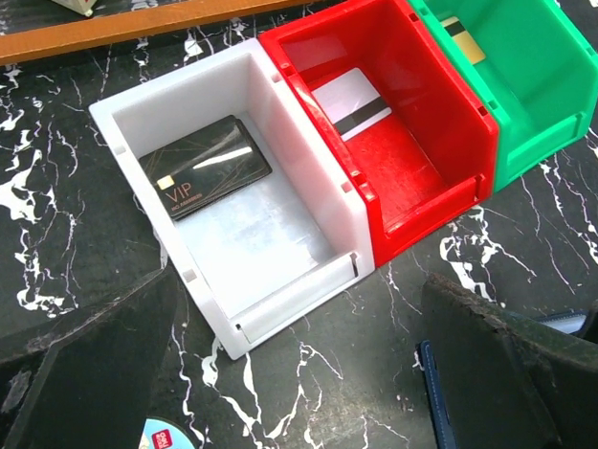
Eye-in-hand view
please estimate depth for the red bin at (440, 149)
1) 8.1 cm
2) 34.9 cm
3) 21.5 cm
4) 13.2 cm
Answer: 2)
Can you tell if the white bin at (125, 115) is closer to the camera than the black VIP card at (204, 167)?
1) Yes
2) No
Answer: 1)
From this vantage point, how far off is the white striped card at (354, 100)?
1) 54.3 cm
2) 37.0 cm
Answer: 2)
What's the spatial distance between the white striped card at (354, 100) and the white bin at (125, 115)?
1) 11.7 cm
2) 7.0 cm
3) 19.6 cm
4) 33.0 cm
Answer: 3)
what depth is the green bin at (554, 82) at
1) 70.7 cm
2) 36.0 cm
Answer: 2)
